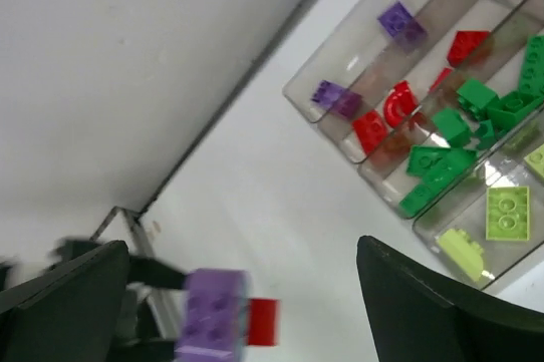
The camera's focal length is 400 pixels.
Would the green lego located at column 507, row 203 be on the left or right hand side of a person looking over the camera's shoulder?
right

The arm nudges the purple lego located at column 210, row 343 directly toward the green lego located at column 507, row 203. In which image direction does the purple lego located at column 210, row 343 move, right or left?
right

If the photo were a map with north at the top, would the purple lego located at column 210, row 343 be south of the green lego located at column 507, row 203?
yes

